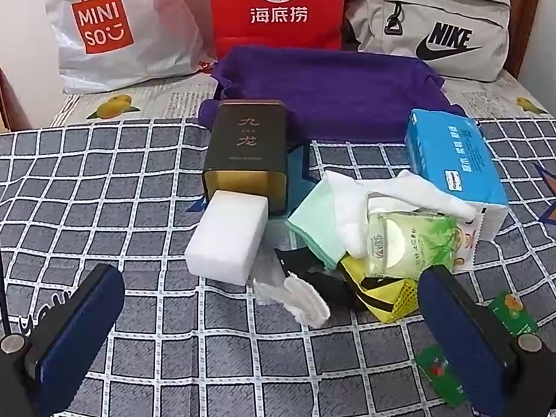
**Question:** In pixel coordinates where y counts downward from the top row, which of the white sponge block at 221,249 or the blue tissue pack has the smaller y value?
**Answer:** the blue tissue pack

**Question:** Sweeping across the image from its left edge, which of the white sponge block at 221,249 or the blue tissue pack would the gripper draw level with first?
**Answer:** the white sponge block

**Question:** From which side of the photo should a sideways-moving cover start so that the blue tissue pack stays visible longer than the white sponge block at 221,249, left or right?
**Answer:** left

